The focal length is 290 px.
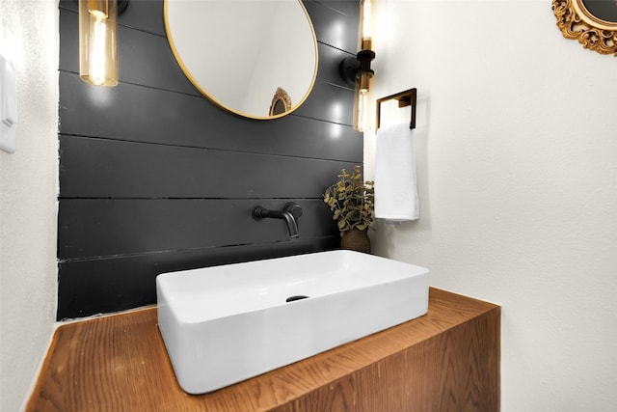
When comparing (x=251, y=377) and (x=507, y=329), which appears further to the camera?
(x=507, y=329)

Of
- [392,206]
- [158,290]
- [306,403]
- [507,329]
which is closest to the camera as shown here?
[306,403]

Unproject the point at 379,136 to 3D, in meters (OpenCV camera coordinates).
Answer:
(0.29, -0.28, 1.19)

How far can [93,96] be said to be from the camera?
82 centimetres

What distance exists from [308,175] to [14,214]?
2.99ft

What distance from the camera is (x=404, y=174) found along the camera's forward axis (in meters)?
1.10

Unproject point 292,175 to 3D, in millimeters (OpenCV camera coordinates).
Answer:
(-64, -124, 1174)

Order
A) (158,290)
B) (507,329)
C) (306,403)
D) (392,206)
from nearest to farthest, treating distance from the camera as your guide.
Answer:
(306,403)
(158,290)
(507,329)
(392,206)

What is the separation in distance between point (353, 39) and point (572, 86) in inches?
34.7

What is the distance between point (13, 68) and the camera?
41 cm

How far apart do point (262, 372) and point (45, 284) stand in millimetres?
525

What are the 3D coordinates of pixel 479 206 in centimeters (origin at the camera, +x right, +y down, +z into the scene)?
(57, 0, 96)

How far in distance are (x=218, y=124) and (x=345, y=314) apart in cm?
74

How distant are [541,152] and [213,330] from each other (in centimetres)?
96

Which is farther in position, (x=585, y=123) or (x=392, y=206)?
(x=392, y=206)

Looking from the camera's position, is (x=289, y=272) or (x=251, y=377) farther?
(x=289, y=272)

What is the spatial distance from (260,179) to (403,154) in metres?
0.55

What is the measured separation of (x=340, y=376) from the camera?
1.79 ft

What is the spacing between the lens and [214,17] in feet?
3.28

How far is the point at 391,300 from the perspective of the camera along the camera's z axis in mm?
753

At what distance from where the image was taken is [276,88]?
1.13m

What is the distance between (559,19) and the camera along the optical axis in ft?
2.54

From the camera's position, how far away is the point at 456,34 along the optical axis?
1.02 meters
